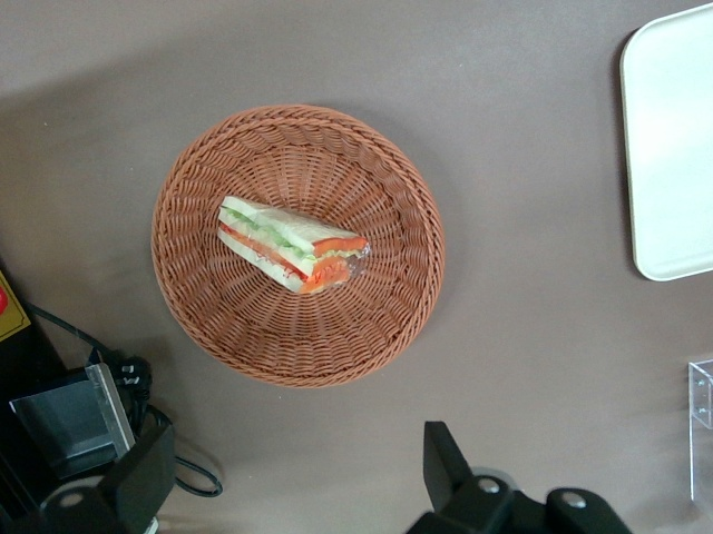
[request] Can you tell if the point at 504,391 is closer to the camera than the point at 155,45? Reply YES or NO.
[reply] NO
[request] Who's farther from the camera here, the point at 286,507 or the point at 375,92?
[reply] point at 286,507
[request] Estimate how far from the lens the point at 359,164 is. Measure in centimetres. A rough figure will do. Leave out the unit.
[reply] 44
